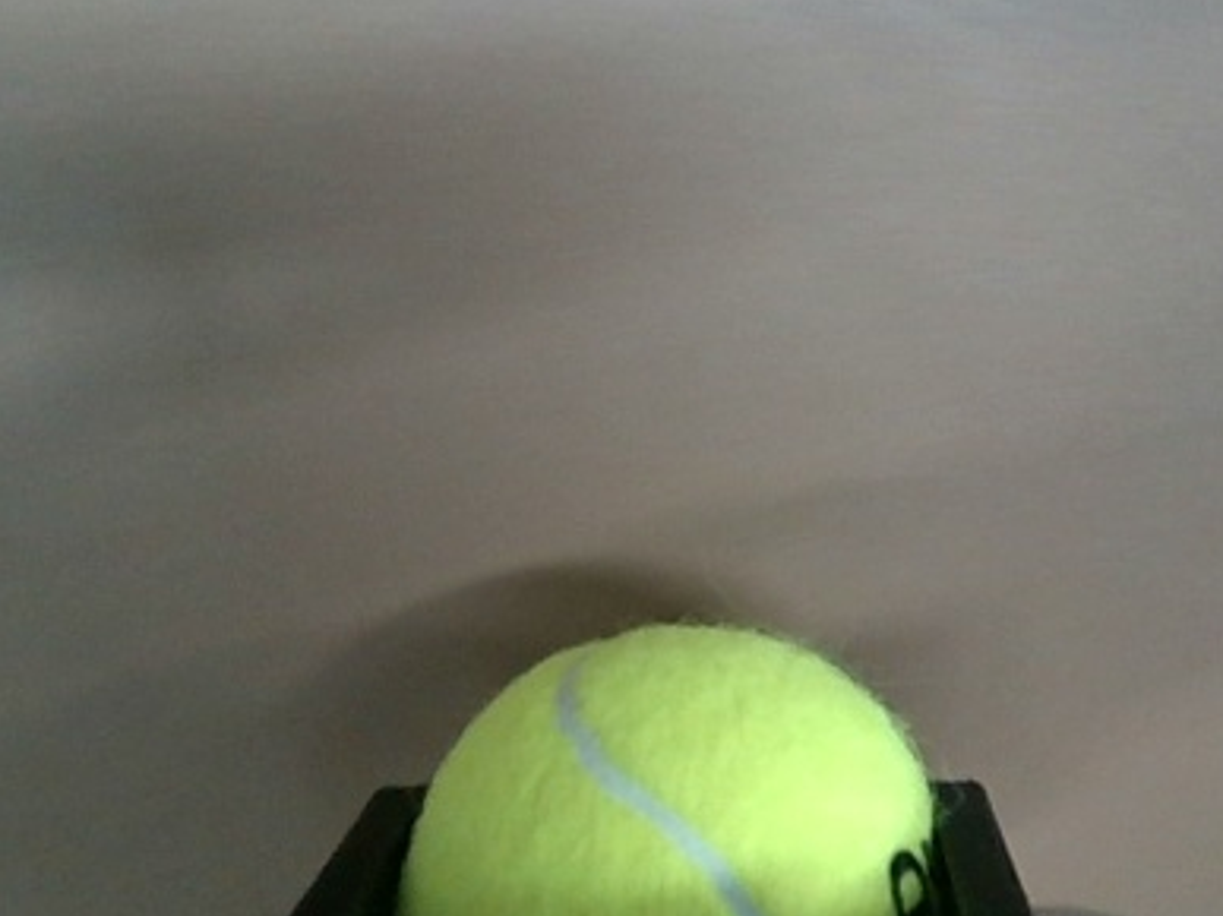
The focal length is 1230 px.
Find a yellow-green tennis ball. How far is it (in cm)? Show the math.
Position in the image: (665, 889)
Opposite edges: (402, 884), (924, 884)
Size in pixels = 924 − 402 = 522 px
True size ≈ 5.4 cm
Depth = focal length × true size / size in pixels = 1230 × 5.4 / 522 = 12.7 cm
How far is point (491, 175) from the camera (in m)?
0.155
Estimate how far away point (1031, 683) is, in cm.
19.2
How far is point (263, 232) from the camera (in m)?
0.152
